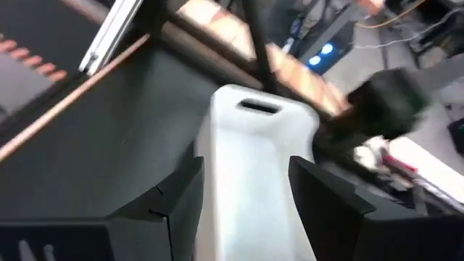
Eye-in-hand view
Compute the depth of the white basket @ 250,138 in camera coordinates.
[A] 0.352m
[B] 0.533m

[A] 0.352m

